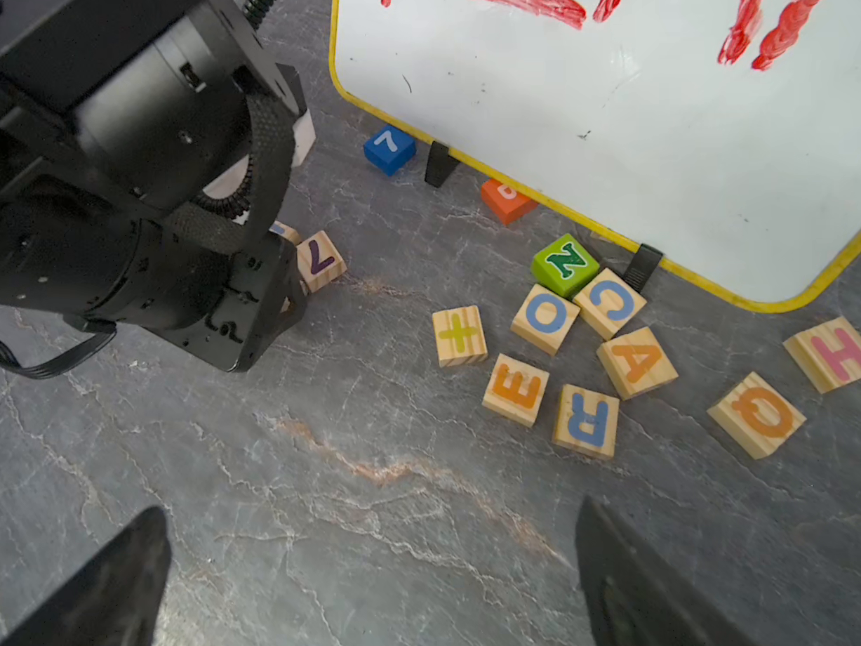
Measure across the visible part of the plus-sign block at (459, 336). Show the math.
True size ≈ 3.2 cm
Edge pixels: (454, 309), (464, 363)
Size in the image = √((464 - 454)² + (363 - 309)²) = 55 px
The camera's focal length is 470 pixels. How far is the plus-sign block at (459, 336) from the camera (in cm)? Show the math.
Depth = focal length · true size / size in the image = 470 · 3.2 / 55 = 27.3 cm
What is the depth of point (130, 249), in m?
0.161
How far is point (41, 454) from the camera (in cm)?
31.1
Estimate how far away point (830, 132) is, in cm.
21.7
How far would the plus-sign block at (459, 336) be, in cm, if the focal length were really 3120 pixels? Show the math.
Depth = focal length · true size / size in the image = 3120 · 3.2 / 55 = 181.5 cm
